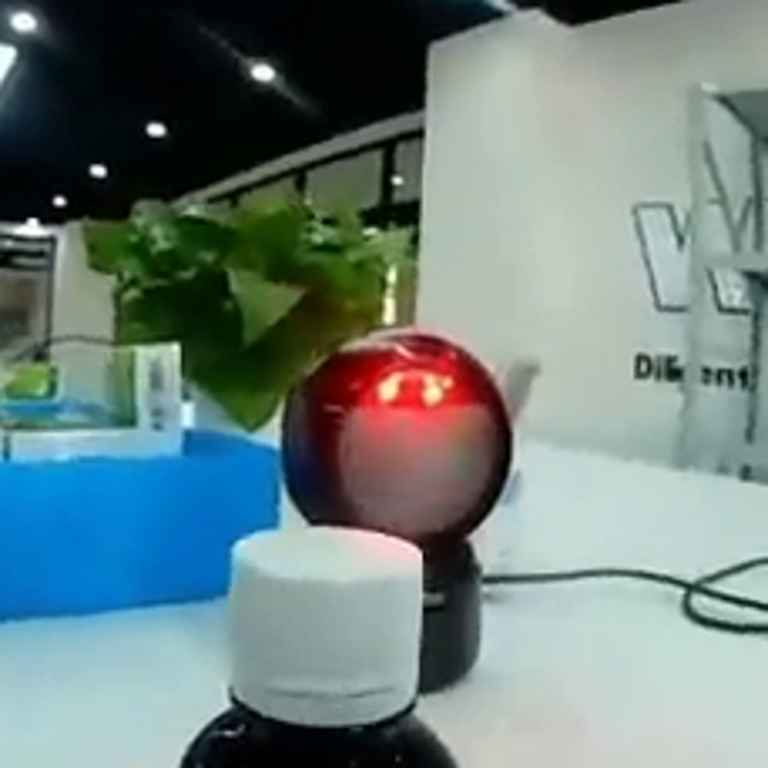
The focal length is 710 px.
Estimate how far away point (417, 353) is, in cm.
26.2
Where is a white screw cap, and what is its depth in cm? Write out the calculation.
Position in the image: (326, 598)
Endpoints: (233, 627), (420, 627)
Apparent size = 420 - 233 = 187 px
Real size: about 2.6 cm
Distance = focal length * real size / apparent size = 710 * 2.6 / 187 = 9.9 cm
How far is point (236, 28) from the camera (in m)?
3.368
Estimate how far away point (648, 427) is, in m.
2.564
